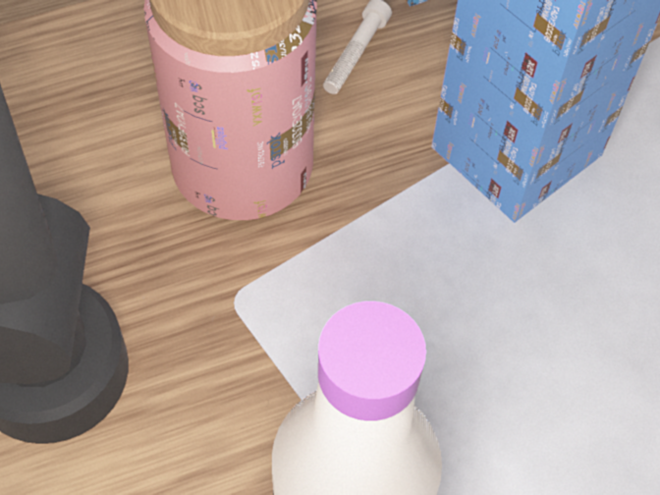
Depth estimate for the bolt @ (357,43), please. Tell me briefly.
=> The depth is 25.7 inches.
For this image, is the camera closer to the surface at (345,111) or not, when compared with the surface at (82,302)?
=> No
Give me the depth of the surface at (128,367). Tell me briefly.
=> Maybe 21.8 inches.
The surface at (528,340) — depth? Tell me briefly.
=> That's 22.5 inches.
